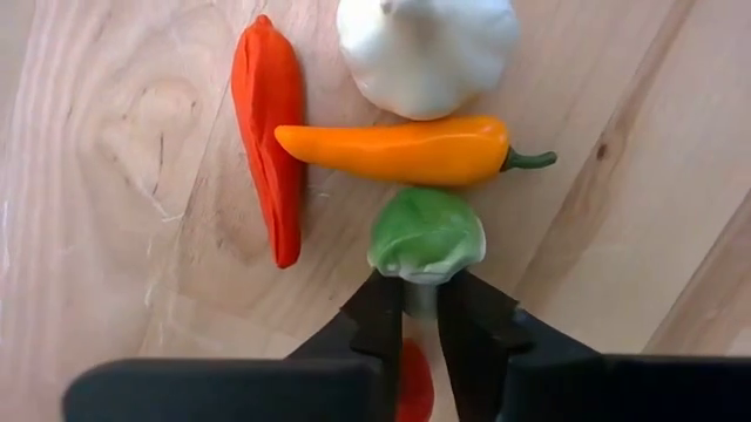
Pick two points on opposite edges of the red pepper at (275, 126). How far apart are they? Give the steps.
Real size ≈ 5.1 cm
Endpoints: (253, 23), (300, 242)
Apparent size = √((300 - 253)² + (242 - 23)²) = 224 px
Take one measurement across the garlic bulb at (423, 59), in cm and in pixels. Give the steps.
Real size ≈ 3.1 cm
Endpoints: (345, 59), (505, 59)
Apparent size = 505 - 345 = 160 px
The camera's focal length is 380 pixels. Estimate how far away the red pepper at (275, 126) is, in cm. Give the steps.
Depth = focal length × real size / apparent size = 380 × 5.1 / 224 = 8.7 cm
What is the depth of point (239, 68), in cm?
8.2
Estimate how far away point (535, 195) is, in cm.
10.1
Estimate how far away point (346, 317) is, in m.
0.070
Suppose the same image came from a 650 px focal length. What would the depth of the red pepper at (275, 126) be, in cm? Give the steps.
Depth = focal length × real size / apparent size = 650 × 5.1 / 224 = 14.8 cm
